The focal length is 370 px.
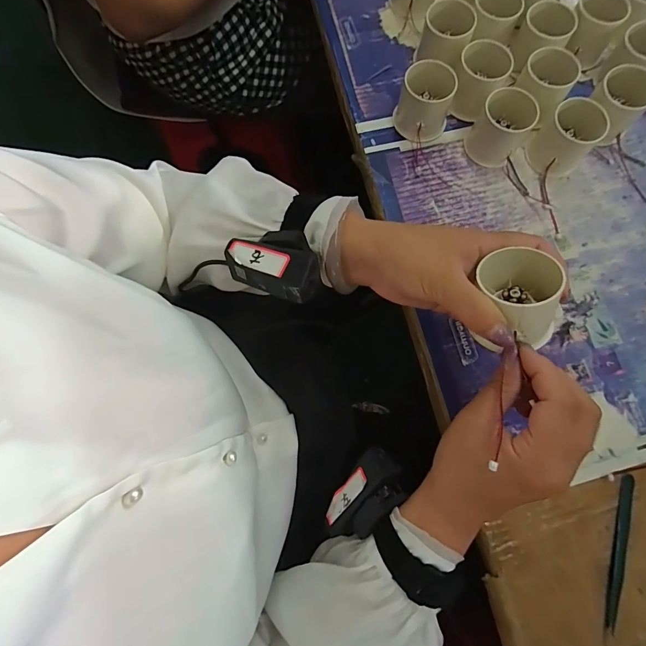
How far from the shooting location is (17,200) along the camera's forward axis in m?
0.21

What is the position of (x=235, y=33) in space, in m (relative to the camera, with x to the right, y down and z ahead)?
(-0.132, -0.440, 0.553)

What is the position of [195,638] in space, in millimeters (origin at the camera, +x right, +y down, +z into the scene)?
(-65, 162, 197)

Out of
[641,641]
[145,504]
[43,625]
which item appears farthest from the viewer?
[641,641]

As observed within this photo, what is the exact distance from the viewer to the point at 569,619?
28.8 centimetres

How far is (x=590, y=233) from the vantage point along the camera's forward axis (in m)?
0.36

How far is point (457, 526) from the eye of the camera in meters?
0.24

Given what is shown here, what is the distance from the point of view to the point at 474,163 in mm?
377

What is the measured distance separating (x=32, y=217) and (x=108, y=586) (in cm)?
19.7

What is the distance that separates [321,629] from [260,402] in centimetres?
17.1

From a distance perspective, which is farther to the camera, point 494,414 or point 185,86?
point 185,86

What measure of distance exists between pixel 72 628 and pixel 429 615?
0.21m

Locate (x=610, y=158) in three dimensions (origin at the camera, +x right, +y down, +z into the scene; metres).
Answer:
(0.306, -0.175, 0.374)

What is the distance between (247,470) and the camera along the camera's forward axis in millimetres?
279

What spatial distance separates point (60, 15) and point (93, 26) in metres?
0.05

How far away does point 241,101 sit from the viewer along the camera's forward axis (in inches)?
24.54

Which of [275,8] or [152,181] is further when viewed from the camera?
[275,8]

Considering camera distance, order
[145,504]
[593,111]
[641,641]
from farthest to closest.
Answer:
[593,111]
[641,641]
[145,504]

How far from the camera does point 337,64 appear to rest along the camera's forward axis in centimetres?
41.2

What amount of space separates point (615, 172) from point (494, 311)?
0.969 ft

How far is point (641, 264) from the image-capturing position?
348mm

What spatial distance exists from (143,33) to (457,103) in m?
0.37

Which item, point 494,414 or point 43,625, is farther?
point 494,414
